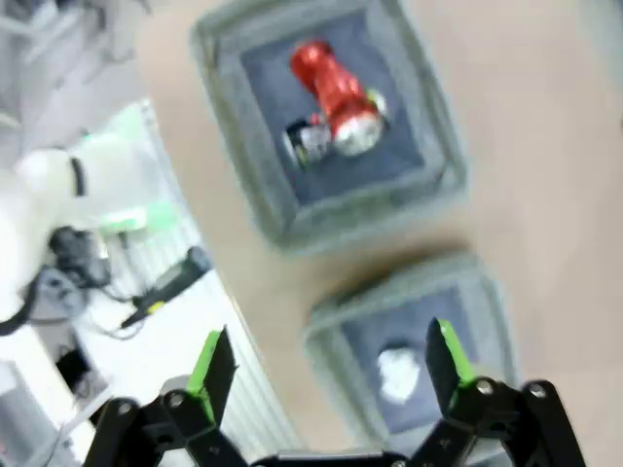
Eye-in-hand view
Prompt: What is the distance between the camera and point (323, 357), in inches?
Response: Maybe 16.4 in.

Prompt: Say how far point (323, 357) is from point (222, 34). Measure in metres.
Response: I get 0.409 m.

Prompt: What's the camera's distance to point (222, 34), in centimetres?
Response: About 36.8 cm from the camera.

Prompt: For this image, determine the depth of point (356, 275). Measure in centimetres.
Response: The camera is 42.9 cm from point (356, 275).

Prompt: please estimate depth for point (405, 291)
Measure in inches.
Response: The camera is 13.2 in from point (405, 291).

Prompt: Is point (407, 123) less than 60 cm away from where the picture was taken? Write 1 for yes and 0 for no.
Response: 1

